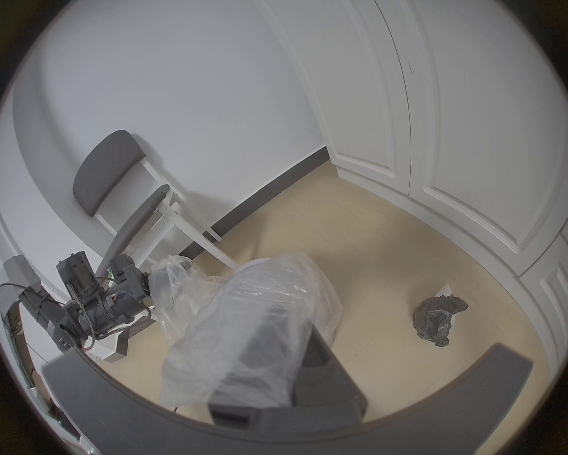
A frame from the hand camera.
Please determine whether the spot at (286, 93) is closer to the camera than the spot at (400, 232).
A) No
B) Yes
-> A)
Please report the distance between the lens and the spot at (158, 245).
A) 0.412 m
B) 0.749 m
C) 1.363 m
D) 0.226 m
-> B)
The spot at (286, 93) from the spot at (418, 200), distance?
A) 0.471 m
B) 0.299 m
C) 0.742 m
D) 0.190 m
-> C)
